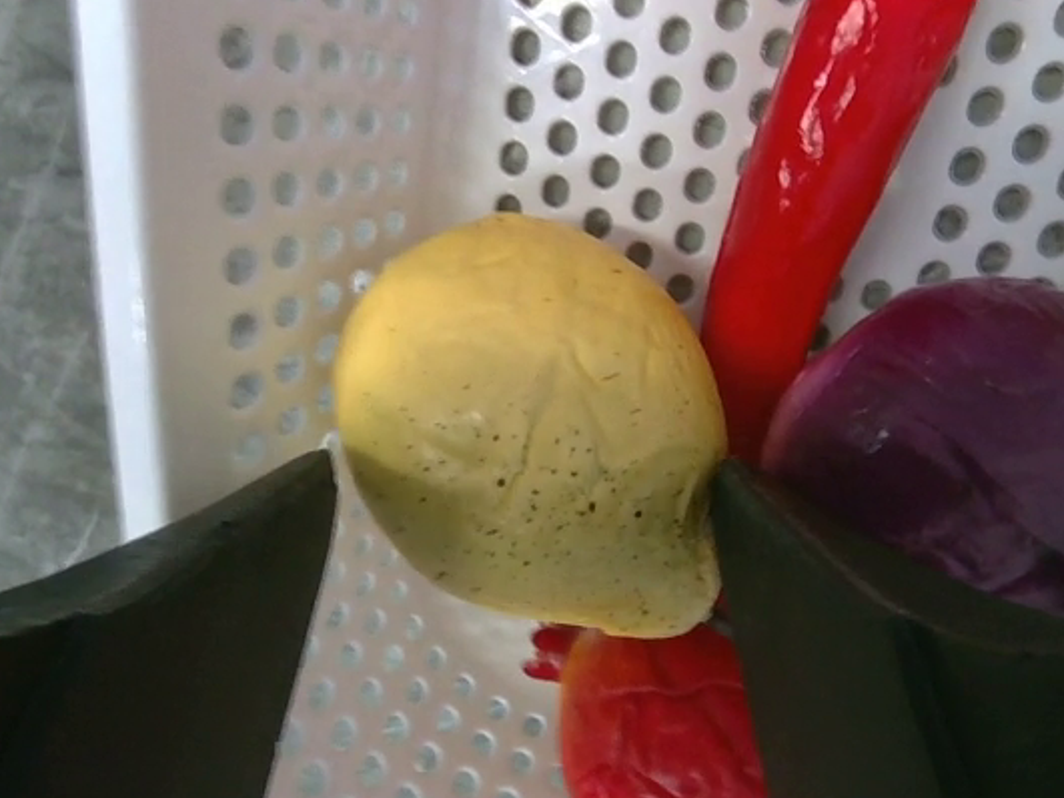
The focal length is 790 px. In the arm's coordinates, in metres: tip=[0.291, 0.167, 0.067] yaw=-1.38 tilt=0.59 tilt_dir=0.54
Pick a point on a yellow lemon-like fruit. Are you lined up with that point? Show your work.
Yellow lemon-like fruit: pixel (527, 410)
Going straight down, the gripper lands at: (518, 472)
Gap right in the picture ≈ 0.007 m
Gap up in the picture ≈ 0.019 m
Picture right, in the arm's axes = (cos(yaw), sin(yaw)) = (cos(-1.38), sin(-1.38)) = (0.190, -0.982)
Picture up, in the arm's axes = (-sin(yaw), cos(yaw)) = (0.982, 0.190)
Move = gap right · picture right + gap up · picture up = 0.007 · (0.190, -0.982) + 0.019 · (0.982, 0.190) = (0.020, -0.003) m
Target = tip + move = (0.291, 0.167) + (0.020, -0.003) = (0.311, 0.164) m
Distance to move = √(0.020² + (-0.003)²) = 0.02022 m
Lined up (within 0.02 m)? 0.02022 ≥ 0.02, so no
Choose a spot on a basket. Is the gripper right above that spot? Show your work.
Basket: pixel (323, 83)
Going straight down, the gripper lands at: (518, 472)
Gap right in the picture ≈ -0.039 m
Gap up in the picture ≈ 0.070 m
Picture right, in the arm's axes = (cos(yaw), sin(yaw)) = (cos(-1.38), sin(-1.38)) = (0.190, -0.982)
Picture up, in the arm's axes = (-sin(yaw), cos(yaw)) = (0.982, 0.190)
Move = gap right · picture right + gap up · picture up = -0.039 · (0.190, -0.982) + 0.070 · (0.982, 0.190) = (0.061, 0.052) m
Target = tip + move = (0.291, 0.167) + (0.061, 0.052) = (0.352, 0.219) m
Distance to move = √(0.061² + 0.052²) = 0.080 m
Lined up (within 0.02 m)? 0.080 ≥ 0.02, so no
